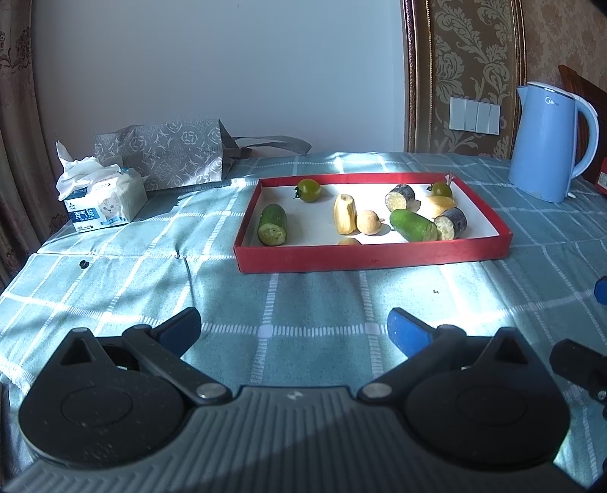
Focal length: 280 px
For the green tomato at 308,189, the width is 1.3in.
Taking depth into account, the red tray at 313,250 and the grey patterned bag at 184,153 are 14.2in apart.
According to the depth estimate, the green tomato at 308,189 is 15.7in from the camera.
